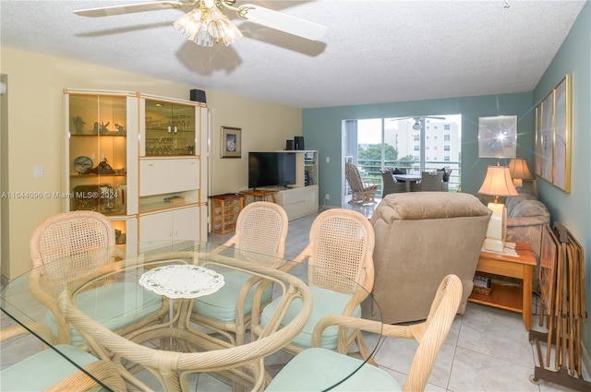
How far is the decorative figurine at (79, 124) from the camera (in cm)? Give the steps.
Endpoints: (78, 115), (78, 134)
Real size ≈ 20.1 cm
Size in pixels = 134 − 115 = 19 px
Focal length ≈ 350 px
Distance = focal length × real size ÷ size in pixels = 350 × 20.1 ÷ 19 = 370.3 cm
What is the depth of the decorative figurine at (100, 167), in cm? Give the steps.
Endpoints: (85, 172), (116, 172)
Real size ≈ 34.1 cm
Size in pixels = 116 − 85 = 31 px
Distance = focal length × real size ÷ size in pixels = 350 × 34.1 ÷ 31 = 385.0 cm
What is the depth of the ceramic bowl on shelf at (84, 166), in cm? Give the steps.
Endpoints: (72, 164), (93, 164)
Real size ≈ 23.3 cm
Size in pixels = 93 − 72 = 21 px
Distance = focal length × real size ÷ size in pixels = 350 × 23.3 ÷ 21 = 388.3 cm
